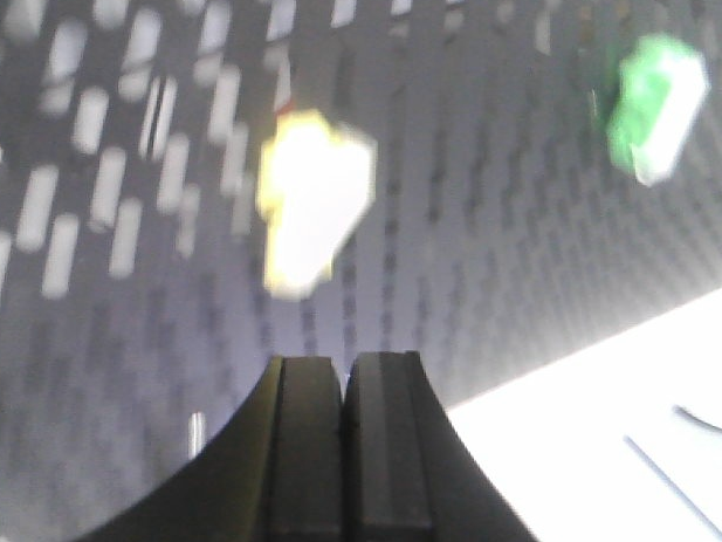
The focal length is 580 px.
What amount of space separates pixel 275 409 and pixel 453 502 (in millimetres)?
33

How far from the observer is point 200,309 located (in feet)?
0.619

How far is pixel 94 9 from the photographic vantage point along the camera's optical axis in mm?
125

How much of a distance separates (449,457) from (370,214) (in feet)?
0.405

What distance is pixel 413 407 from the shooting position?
95 millimetres

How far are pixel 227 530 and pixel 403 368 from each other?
5.1 centimetres

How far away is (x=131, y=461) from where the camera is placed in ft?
0.711

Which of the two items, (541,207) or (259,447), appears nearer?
(259,447)

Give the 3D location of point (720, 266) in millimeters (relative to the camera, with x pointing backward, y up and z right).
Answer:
(-365, 3, 221)

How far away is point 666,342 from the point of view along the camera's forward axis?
0.366 m

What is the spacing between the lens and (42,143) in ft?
0.446

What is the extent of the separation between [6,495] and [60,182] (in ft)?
0.408

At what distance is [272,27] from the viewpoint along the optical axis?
0.145 metres

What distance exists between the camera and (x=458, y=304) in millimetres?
254

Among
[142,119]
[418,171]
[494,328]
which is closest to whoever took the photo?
[142,119]

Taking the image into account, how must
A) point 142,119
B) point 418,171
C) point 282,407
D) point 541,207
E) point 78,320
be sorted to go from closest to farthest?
point 282,407 → point 142,119 → point 78,320 → point 418,171 → point 541,207

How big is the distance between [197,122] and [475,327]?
16.9 cm

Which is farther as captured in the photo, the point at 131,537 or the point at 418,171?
the point at 418,171

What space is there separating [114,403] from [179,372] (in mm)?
23

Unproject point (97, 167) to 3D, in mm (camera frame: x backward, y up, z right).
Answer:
(-146, 26, -67)

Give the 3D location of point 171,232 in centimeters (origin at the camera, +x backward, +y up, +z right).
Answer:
(-16.7, 1.1, -5.5)

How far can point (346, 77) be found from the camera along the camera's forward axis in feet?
0.534

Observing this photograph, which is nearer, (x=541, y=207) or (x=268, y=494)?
(x=268, y=494)
